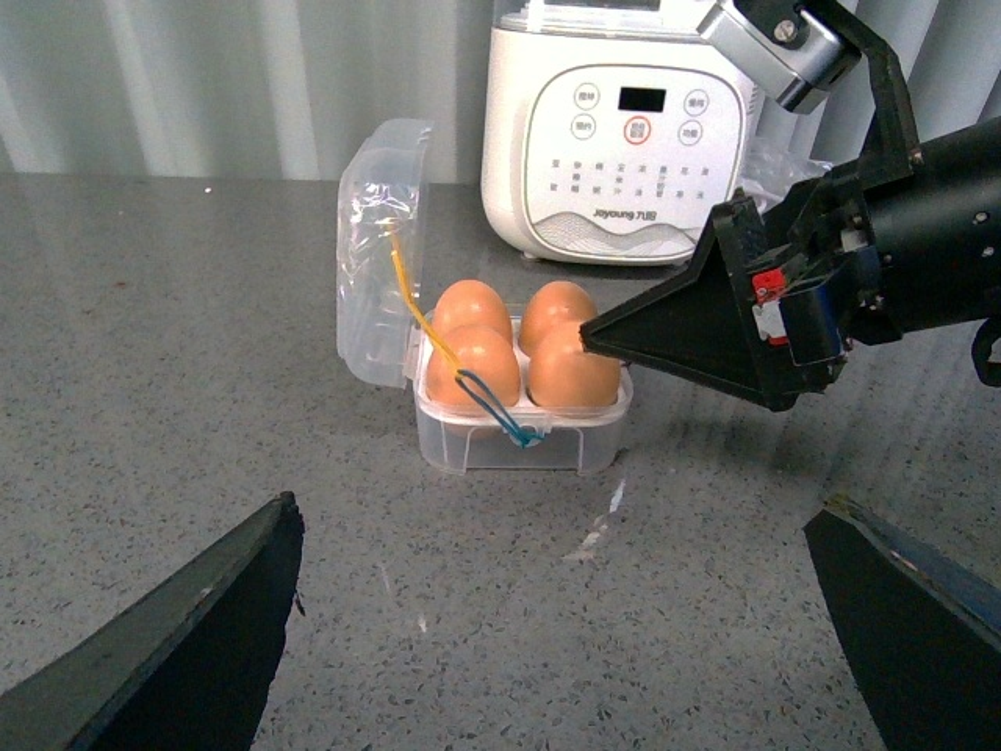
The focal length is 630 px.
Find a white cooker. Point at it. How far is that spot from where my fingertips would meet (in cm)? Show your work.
Where the fingertips would meet: at (554, 516), depth ≈ 10.2 cm
White cooker: at (626, 94), depth ≈ 41.5 cm
Forward = object depth - fingertip depth = 41.5 - 10.2 = 31.3 cm
Right of the fingertips ≈ 7.6 cm
Down from the fingertips ≈ -21.5 cm
Distance = √(forward² + right² + down²) = √(31.3² + 7.6² + (-21.5)²) = 38.7 cm
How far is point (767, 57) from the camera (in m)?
0.195
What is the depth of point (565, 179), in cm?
44.4
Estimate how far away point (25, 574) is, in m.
0.231
